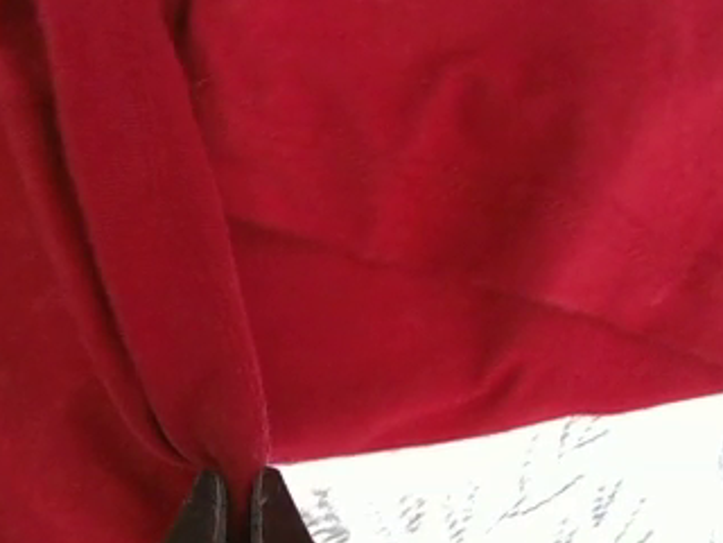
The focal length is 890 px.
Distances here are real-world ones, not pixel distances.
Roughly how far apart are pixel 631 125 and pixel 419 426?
8.7cm

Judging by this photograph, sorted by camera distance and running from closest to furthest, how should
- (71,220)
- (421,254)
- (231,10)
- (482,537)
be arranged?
(71,220) → (231,10) → (421,254) → (482,537)

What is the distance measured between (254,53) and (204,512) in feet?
0.371

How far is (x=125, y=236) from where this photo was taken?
154mm

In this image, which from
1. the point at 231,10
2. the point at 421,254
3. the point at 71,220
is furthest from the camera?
the point at 421,254

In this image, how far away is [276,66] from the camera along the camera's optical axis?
19.6 cm

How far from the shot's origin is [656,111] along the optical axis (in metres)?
0.223

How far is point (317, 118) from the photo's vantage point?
0.662ft

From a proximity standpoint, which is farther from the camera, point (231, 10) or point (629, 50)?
point (629, 50)

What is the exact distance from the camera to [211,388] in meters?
0.145

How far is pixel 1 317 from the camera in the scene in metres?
0.176

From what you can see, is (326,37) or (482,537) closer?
(326,37)

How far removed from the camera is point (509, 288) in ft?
0.720

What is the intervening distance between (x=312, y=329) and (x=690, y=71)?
107 millimetres

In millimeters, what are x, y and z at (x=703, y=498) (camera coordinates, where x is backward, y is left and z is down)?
(-258, -96, 64)

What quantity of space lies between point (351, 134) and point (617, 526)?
133mm

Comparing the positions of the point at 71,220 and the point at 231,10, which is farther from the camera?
the point at 231,10

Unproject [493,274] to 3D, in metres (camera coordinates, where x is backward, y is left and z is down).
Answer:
(-0.219, -0.031, 0.001)

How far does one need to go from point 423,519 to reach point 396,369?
0.044 m

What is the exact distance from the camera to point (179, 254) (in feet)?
0.506

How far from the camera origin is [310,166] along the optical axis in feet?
0.664

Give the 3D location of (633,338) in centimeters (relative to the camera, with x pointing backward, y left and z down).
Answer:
(-23.5, -6.9, 1.7)

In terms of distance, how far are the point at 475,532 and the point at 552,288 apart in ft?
0.225
